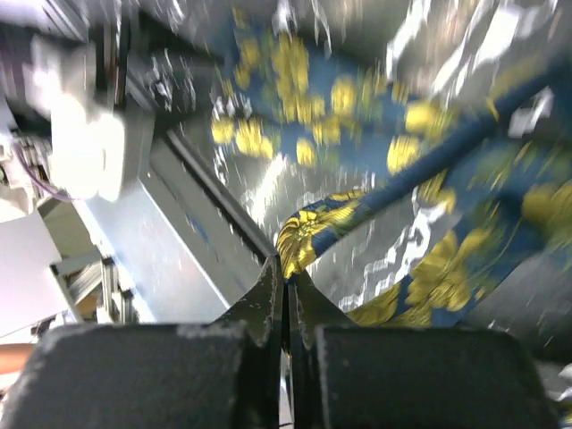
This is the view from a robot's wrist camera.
Between the spot at x=115, y=211 and the spot at x=222, y=190, which is at greater depth?
The spot at x=115, y=211.
Find the depth of the spot at x=157, y=144. No need to be exact. Don't use digits.
Twenty inches.
In the actual world, the spot at x=397, y=144 is how far from the spot at x=157, y=144? No need to be exact. Don't use digits.
Fifteen inches.
In this image, which is closer: the spot at x=62, y=91 or the spot at x=39, y=296?
The spot at x=62, y=91.
Tell me the distance between the camera and the spot at x=226, y=88. No need to be exact. Don't use digits.
Fourteen inches.
From the viewpoint of this shot, is the spot at x=397, y=144 under 20 inches away? Reply YES or NO.
YES.
